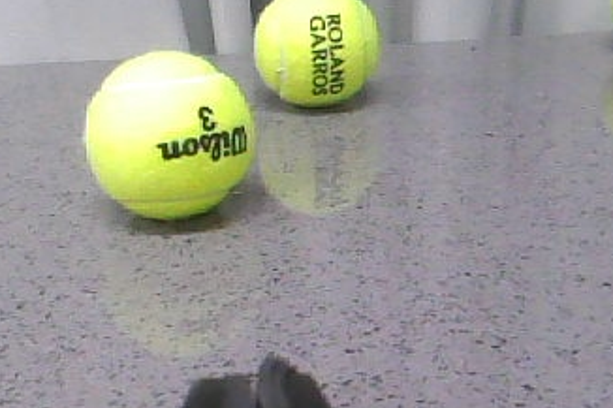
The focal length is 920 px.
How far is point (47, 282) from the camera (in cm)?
34.1
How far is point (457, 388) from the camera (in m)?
0.266
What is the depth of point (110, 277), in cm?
34.2
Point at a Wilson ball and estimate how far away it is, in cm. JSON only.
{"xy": [168, 132], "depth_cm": 34.5}
